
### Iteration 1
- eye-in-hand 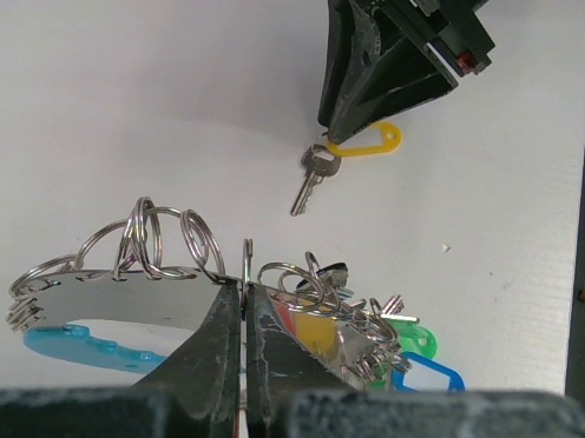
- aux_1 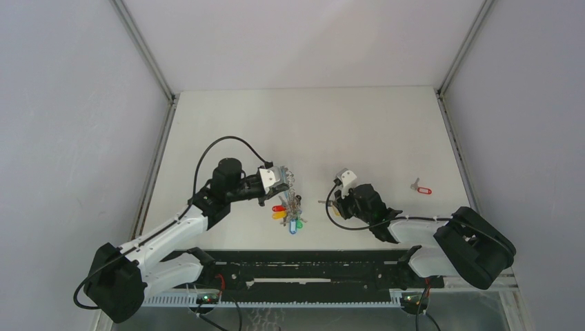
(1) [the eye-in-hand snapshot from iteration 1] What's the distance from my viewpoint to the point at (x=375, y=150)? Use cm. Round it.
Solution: 34

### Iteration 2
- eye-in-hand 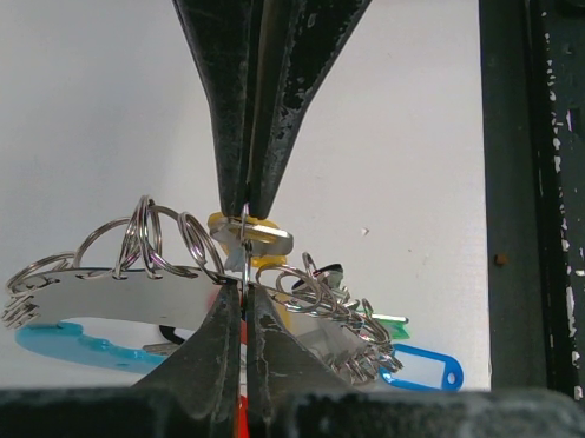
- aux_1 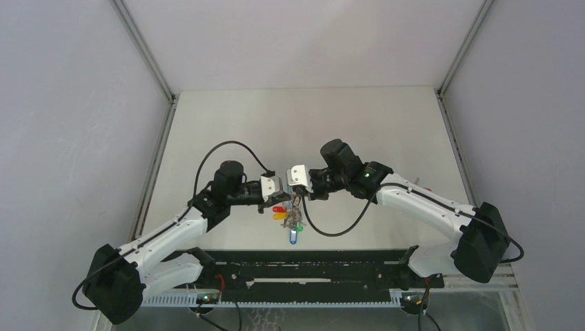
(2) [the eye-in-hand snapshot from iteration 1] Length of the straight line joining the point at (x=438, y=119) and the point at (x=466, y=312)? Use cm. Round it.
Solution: 13
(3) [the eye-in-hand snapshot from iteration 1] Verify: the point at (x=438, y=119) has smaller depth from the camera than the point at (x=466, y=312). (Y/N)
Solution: N
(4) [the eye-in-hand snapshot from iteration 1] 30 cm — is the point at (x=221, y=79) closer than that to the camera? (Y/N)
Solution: N
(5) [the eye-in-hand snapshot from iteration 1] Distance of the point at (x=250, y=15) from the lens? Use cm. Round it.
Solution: 40
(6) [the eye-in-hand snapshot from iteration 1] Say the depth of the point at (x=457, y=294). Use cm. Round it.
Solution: 30
